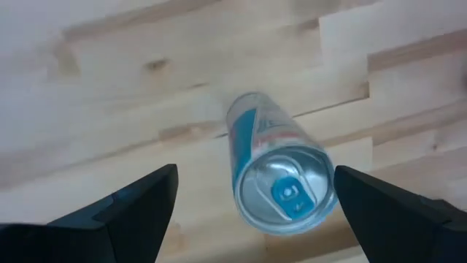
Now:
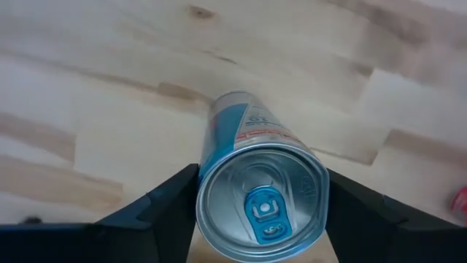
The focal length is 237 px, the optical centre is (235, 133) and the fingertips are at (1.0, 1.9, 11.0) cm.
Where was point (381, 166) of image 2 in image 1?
[378, 92]
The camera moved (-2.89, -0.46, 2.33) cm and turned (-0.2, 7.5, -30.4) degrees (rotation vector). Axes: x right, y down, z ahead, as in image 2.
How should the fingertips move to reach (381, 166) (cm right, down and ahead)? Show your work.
In image 1: (378, 92)
Lens distortion: small
Without the rotation = (378, 92) rotated by (0.2, -7.5, 30.4) degrees = (341, 159)
Parallax in x = 341 - 381 = -40 px
Pixels from centre = 341 - 235 = 106 px
Depth = (focal length * move right - pixels from centre * move ahead) / parallax = (237 * (-2.89) - 106 * 2.33) / (-40) = (-684.93 - 246.98) / (-40) = -931.91 / (-40) = 23.3 cm
Right of the camera ~ 14.5 cm
Down from the camera ~ 3.2 cm
Offset = (right, down, depth) - fingertips = (14.5, 3.2, 23.3) - (1.0, 1.9, 11.0) = (13.5, 1.3, 12.3) cm
Between the fingers? no
